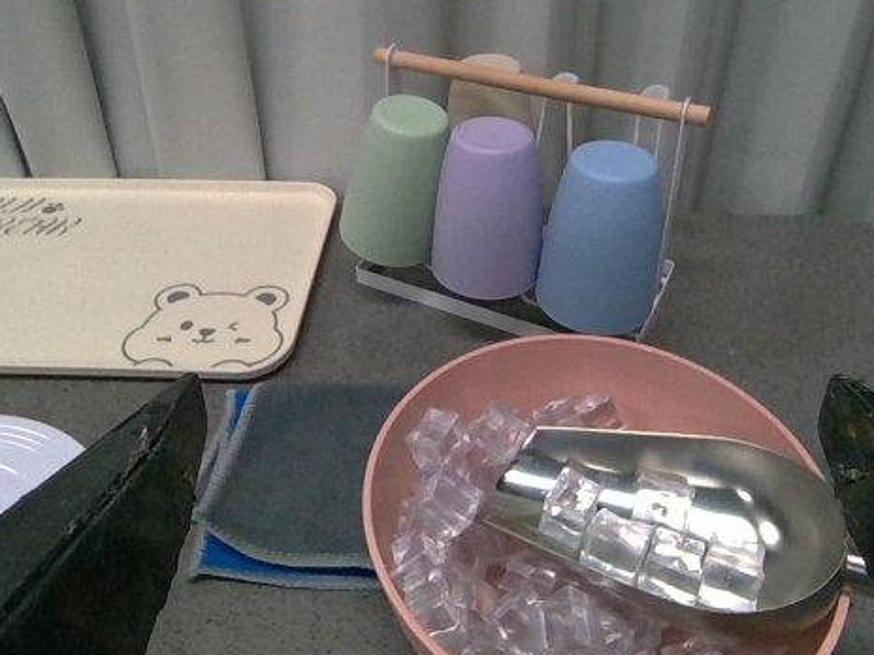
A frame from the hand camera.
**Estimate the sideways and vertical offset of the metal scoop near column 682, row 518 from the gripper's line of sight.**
9.6 cm to the right, 19.6 cm down

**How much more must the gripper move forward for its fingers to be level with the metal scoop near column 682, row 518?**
13.6 cm

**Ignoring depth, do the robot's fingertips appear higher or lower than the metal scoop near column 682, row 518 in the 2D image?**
higher

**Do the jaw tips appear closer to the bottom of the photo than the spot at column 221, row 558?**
no

